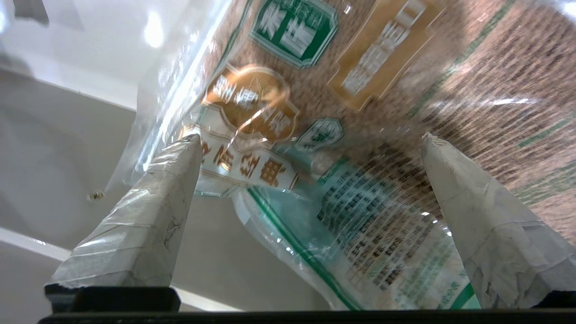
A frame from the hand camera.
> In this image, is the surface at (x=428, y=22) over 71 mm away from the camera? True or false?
true
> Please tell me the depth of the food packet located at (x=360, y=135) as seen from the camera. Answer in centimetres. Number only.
14.3
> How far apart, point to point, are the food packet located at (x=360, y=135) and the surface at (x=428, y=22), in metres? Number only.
0.055
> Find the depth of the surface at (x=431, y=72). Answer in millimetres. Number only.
119
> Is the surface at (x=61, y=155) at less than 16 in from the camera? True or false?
true
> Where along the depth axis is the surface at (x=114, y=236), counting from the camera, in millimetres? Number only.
68
